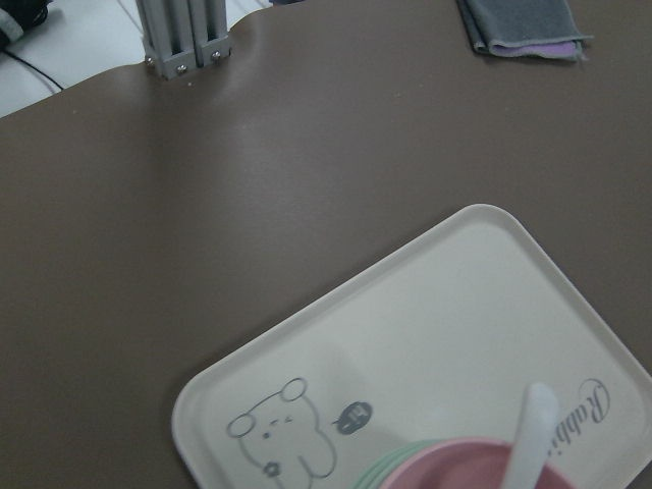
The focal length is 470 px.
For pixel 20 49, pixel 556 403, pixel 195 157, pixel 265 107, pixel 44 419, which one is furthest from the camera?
pixel 20 49

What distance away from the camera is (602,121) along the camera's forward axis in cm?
46.4

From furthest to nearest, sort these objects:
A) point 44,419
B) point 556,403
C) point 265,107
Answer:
point 265,107 → point 556,403 → point 44,419

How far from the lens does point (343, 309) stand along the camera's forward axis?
348 mm

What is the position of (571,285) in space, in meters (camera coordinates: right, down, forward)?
(0.194, 0.031, 0.376)

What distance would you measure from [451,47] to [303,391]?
0.361 meters

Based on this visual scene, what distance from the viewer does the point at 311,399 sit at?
1.050 feet

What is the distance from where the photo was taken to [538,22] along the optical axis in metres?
0.492

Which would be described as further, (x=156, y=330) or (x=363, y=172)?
(x=363, y=172)

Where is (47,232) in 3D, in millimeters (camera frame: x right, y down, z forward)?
(-199, -10, 337)

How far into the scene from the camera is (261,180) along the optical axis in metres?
0.379

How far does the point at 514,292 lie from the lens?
37.5 centimetres

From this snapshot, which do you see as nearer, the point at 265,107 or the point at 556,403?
the point at 556,403

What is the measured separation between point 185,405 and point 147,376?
3.4 cm

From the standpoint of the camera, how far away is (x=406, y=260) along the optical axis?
1.217 feet

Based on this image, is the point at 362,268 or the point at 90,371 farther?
the point at 362,268

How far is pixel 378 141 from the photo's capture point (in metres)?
0.413

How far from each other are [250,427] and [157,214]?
0.168 metres

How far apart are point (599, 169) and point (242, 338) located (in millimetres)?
358

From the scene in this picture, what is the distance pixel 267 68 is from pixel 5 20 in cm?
29.8

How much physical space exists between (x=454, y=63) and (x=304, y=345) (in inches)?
12.38

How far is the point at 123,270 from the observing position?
33.5 cm

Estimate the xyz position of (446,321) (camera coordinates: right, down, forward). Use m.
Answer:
(0.091, 0.056, 0.357)
